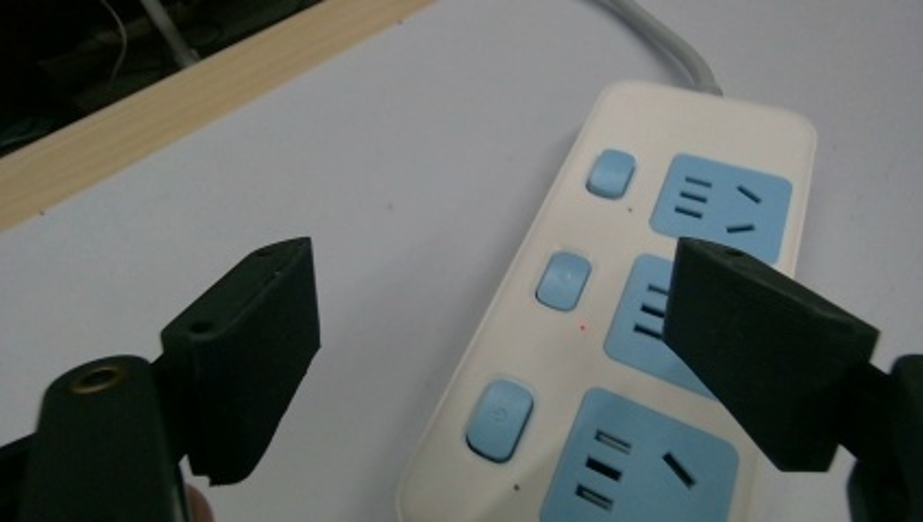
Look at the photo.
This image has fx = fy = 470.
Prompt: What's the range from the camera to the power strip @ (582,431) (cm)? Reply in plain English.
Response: The power strip @ (582,431) sits 11.0 centimetres from the camera.

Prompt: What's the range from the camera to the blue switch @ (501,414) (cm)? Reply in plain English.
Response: The blue switch @ (501,414) sits 11.3 centimetres from the camera.

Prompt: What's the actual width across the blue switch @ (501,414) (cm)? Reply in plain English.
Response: For the blue switch @ (501,414), the width is 1.2 centimetres.

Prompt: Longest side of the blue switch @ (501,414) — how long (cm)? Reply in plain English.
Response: In the real world, the longest dimension of the blue switch @ (501,414) is about 1.8 centimetres.

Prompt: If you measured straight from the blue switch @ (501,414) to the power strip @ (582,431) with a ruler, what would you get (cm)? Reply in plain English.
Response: The segment joining the blue switch @ (501,414) and the power strip @ (582,431) has a length of 1.9 centimetres.

